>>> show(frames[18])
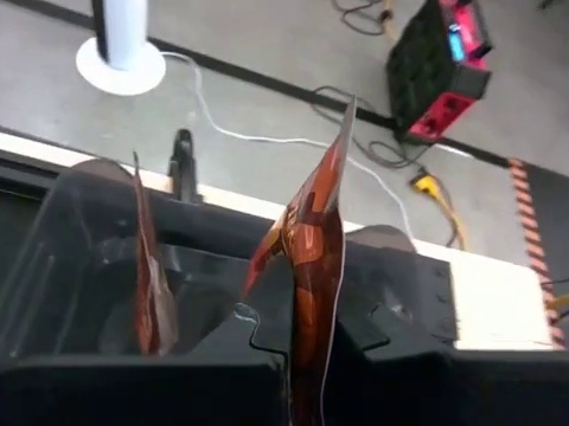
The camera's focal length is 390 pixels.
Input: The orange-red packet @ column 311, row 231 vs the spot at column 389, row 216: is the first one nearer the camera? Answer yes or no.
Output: yes
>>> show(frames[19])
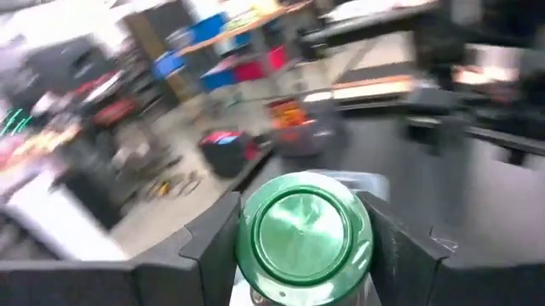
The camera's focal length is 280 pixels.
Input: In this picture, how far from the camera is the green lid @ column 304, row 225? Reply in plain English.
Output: Estimated at 0.09 m.
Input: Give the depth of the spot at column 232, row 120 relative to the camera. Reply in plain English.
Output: The depth is 3.88 m.
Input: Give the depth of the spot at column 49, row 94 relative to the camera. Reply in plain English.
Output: 2.81 m from the camera.
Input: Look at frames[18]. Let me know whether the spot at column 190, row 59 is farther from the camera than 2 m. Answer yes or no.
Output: no
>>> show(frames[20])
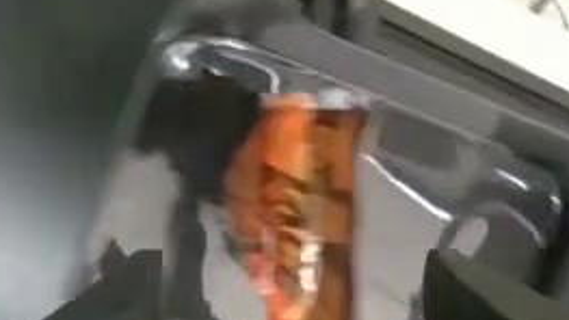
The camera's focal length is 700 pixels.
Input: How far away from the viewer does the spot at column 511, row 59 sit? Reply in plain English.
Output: The camera is 0.28 m from the spot at column 511, row 59.
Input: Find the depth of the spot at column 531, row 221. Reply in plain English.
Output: Close to 0.31 m.
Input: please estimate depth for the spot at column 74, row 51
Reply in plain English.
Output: About 0.29 m from the camera.
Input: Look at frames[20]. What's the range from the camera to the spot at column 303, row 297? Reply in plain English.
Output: It's roughly 0.19 m from the lens.
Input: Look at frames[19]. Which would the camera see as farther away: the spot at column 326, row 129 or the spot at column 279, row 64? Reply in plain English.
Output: The spot at column 279, row 64 is more distant.
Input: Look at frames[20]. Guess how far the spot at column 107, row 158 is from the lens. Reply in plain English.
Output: About 0.29 m from the camera.
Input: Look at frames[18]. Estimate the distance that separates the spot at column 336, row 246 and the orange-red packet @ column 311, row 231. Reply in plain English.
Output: Roughly 0.01 m.
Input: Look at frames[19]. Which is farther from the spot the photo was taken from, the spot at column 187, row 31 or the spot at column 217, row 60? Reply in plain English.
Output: Probably the spot at column 217, row 60.
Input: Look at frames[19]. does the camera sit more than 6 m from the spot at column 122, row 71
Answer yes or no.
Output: no
